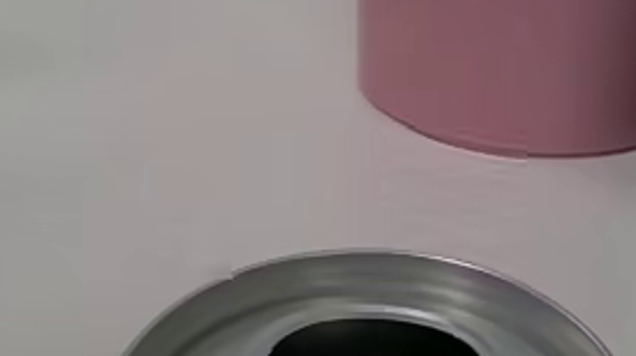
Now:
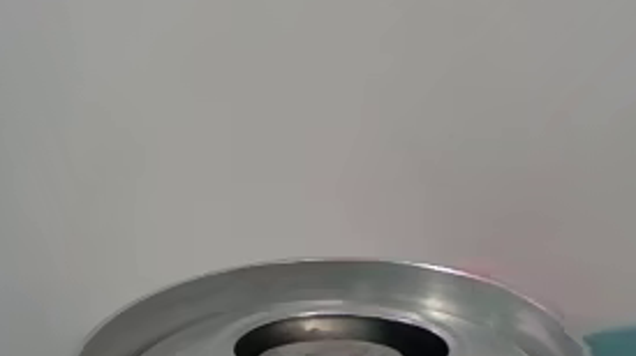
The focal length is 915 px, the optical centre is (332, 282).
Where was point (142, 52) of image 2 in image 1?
out of view
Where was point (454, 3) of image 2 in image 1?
out of view
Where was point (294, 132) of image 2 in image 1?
out of view
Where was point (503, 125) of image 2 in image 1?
out of view
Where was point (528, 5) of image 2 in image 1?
out of view
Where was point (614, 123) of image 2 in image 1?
out of view
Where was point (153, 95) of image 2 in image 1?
out of view
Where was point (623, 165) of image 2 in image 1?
out of view
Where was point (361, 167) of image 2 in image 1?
out of view
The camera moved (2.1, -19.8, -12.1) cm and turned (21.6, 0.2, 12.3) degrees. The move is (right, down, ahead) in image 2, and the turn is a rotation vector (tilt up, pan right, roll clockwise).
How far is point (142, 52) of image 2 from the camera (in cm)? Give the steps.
Same point in image 1: out of view, so can't triangulate
Depth ≈ 72.8 cm
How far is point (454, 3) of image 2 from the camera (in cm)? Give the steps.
Same point in image 1: out of view, so can't triangulate
Depth ≈ 48.4 cm
